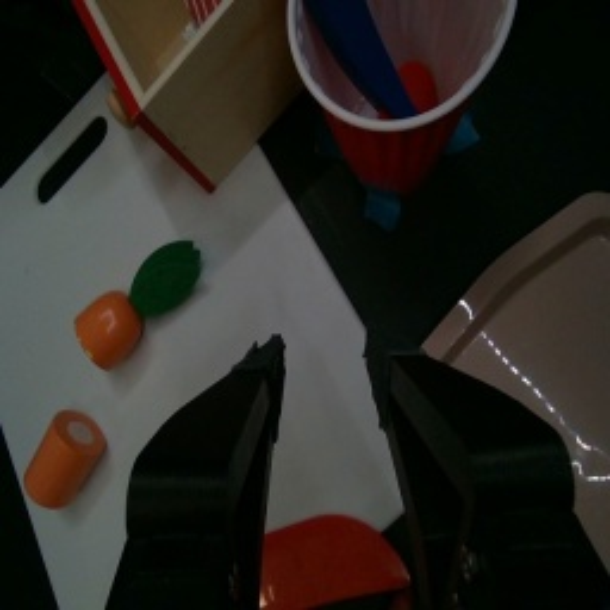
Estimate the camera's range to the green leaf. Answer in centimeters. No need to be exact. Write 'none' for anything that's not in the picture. I'd say 27 centimeters.
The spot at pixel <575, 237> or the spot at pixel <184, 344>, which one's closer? The spot at pixel <575, 237> is closest.
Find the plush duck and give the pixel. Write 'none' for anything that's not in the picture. none
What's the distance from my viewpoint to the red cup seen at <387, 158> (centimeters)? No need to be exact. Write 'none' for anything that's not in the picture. Looks like 19 centimeters.
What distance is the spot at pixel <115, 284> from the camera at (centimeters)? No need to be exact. Roughly 30 centimeters.
